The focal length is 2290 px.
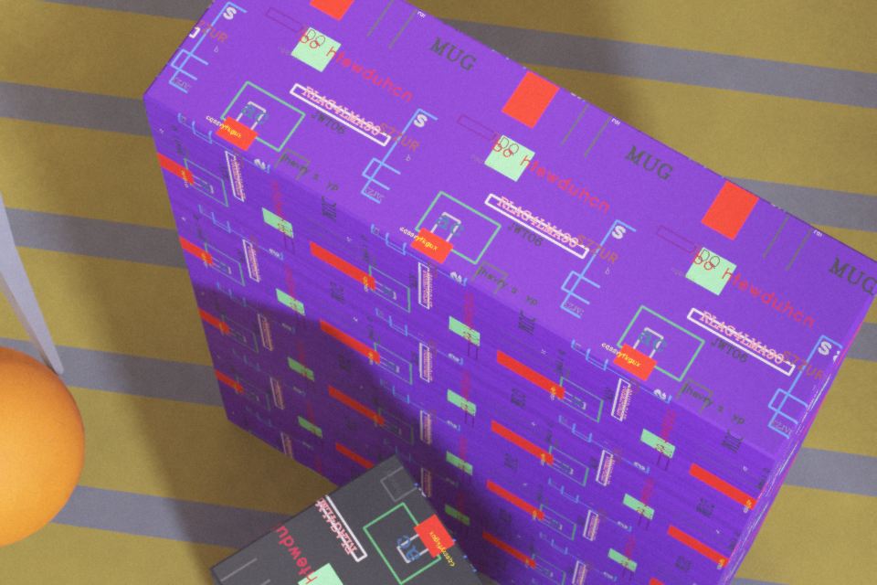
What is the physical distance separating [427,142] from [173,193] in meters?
0.10

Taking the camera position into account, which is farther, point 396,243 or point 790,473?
point 790,473

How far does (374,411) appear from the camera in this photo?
2.439ft

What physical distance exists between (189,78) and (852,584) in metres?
0.36

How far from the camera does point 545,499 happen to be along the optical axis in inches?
28.25

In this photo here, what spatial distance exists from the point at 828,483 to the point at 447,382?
0.24 metres

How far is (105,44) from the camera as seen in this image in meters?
0.93

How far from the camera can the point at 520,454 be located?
693 mm

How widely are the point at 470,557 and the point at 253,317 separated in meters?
0.15

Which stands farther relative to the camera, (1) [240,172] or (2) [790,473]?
(2) [790,473]

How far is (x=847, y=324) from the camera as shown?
58.7 centimetres

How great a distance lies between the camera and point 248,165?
2.001ft

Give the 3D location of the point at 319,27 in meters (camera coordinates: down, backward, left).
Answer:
(-0.071, -0.618, 0.032)

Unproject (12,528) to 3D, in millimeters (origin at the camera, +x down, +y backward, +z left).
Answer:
(76, -733, 136)

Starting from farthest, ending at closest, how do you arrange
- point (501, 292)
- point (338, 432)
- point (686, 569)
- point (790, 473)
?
1. point (790, 473)
2. point (338, 432)
3. point (686, 569)
4. point (501, 292)

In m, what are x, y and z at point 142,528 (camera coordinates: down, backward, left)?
(0.088, -0.852, 0.110)

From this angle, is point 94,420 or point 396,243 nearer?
point 396,243

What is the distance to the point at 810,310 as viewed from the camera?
0.59 meters

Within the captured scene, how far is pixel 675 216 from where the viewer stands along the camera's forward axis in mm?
598

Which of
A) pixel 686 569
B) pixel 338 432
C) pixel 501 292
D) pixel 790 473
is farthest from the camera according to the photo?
pixel 790 473

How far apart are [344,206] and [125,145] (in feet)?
1.08

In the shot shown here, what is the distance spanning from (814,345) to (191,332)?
13.86 inches

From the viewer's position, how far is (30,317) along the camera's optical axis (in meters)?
0.73
